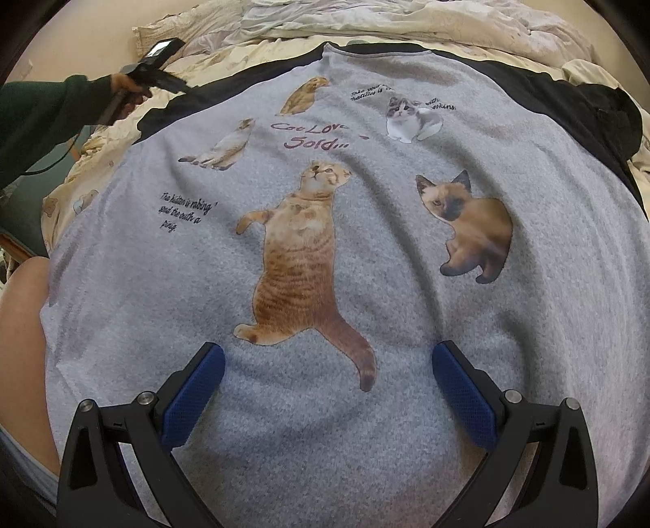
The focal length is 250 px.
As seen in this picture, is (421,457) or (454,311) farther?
(454,311)

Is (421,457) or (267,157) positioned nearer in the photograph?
(421,457)

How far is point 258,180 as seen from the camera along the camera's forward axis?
0.550 feet

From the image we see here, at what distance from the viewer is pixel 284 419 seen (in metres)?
0.10

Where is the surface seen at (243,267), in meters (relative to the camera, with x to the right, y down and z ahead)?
(-0.046, -0.003, 0.135)

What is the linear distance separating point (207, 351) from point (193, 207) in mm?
116

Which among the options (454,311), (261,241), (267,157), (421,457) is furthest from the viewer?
(267,157)

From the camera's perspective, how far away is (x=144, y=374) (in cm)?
11.2

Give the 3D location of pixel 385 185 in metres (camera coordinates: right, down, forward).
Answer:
(0.037, -0.054, 0.147)

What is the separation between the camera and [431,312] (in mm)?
111

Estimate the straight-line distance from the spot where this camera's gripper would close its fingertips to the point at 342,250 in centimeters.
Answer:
4.9

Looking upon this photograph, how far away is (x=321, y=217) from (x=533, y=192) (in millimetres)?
147

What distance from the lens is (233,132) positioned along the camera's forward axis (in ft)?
0.69

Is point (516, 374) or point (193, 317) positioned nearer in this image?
point (516, 374)

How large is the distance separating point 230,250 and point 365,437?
0.12 m

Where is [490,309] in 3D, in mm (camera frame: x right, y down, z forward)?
(81, 18, 104)

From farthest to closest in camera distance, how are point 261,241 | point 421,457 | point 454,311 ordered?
point 261,241, point 454,311, point 421,457

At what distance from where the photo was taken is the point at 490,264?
0.368 ft

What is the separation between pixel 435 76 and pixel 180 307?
326 millimetres

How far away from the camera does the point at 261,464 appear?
0.09 meters

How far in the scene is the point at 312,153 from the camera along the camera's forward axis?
0.567 feet

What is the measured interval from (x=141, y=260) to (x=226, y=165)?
102mm

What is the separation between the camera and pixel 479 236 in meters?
0.12

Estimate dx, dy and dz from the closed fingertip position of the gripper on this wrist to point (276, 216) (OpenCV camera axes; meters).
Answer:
(-0.031, -0.071, 0.019)

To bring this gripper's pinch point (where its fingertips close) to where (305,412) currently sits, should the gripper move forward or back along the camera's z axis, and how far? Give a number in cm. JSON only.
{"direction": "back", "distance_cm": 3.3}

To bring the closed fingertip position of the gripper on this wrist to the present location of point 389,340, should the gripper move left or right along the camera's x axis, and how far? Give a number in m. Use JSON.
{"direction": "right", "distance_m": 0.028}

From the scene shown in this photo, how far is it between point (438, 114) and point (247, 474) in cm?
27.8
